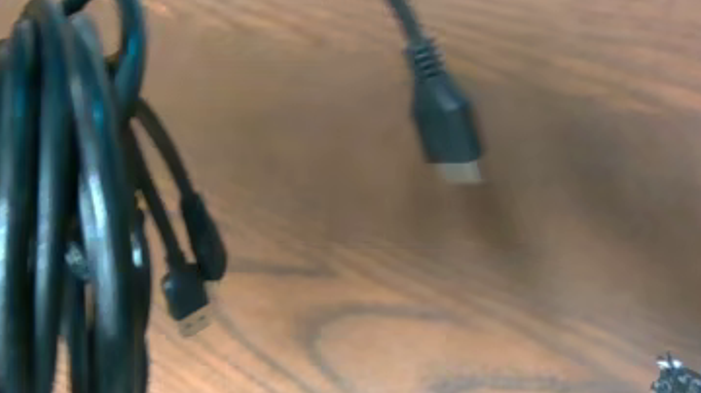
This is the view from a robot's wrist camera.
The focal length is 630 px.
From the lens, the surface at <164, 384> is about 0.44 meters away.
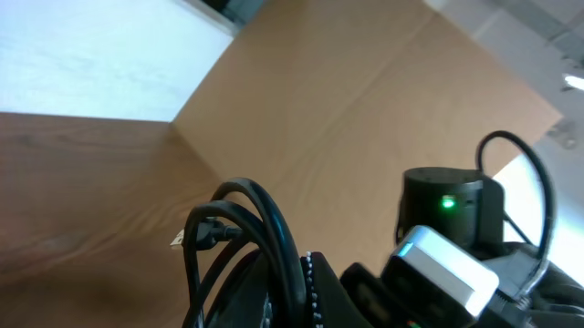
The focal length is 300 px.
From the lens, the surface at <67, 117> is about 0.68 meters away.
